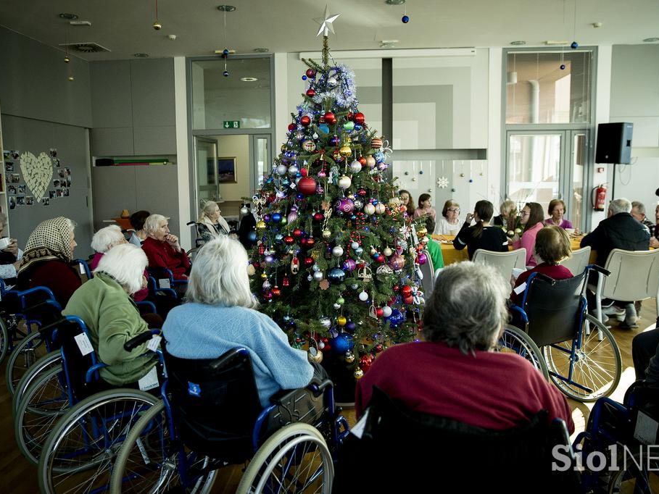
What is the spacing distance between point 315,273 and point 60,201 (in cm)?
704

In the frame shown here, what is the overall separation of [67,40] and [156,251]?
4.87 metres

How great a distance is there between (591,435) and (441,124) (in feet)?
23.9

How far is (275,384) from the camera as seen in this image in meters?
2.11

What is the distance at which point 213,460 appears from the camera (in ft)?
7.52

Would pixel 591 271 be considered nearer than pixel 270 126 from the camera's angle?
Yes

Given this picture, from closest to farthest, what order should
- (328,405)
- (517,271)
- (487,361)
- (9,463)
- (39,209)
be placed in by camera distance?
(487,361), (328,405), (9,463), (517,271), (39,209)

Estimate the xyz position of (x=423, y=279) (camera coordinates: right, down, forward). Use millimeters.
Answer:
(805, 282, 4610)

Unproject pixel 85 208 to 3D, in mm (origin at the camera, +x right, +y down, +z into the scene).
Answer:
(-4155, -660, 9341)

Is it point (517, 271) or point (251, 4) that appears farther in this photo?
point (251, 4)

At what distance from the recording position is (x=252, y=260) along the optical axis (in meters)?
3.45

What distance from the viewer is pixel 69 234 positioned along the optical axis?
3644mm

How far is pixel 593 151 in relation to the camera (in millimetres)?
8677

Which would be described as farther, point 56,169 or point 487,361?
point 56,169

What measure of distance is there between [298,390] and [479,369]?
2.97ft

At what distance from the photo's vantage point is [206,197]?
9.64m

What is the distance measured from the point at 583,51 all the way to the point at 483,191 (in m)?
2.72

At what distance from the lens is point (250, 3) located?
6412 millimetres

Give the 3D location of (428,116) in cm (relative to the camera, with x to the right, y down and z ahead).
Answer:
(161, -212, 877)

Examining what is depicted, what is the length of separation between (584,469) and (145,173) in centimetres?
865

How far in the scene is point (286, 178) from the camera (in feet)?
10.9

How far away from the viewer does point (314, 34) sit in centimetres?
787

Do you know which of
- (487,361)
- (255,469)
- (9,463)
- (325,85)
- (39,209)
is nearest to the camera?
(487,361)
